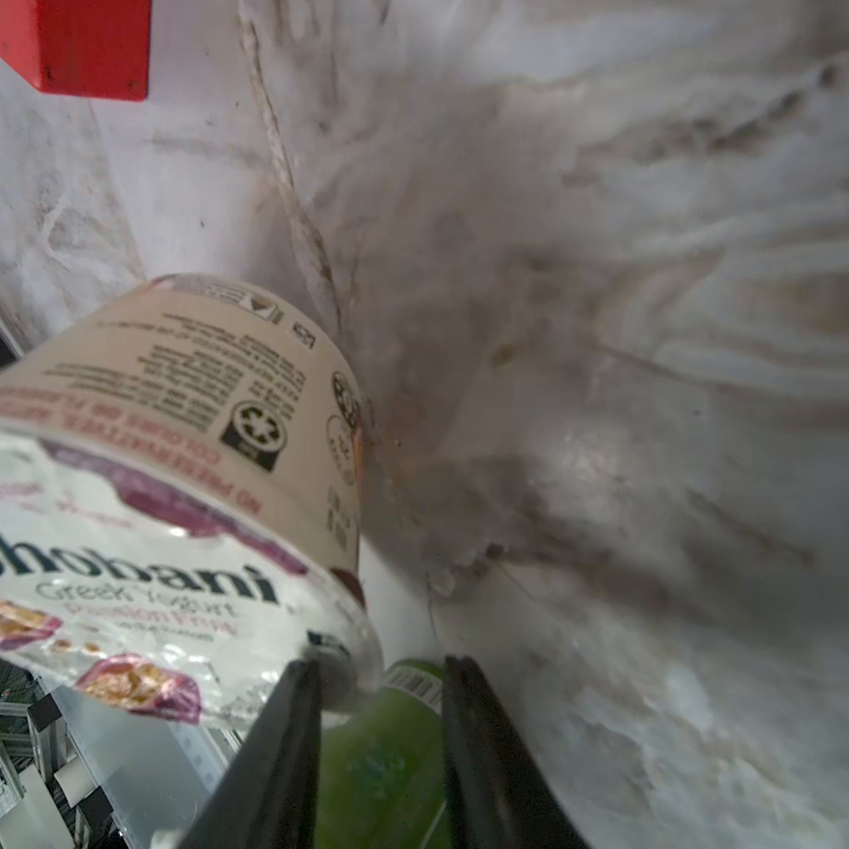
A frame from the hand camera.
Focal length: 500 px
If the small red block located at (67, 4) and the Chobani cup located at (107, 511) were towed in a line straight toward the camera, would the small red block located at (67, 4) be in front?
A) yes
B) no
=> B)
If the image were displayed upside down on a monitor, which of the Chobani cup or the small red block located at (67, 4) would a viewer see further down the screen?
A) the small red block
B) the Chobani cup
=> A)
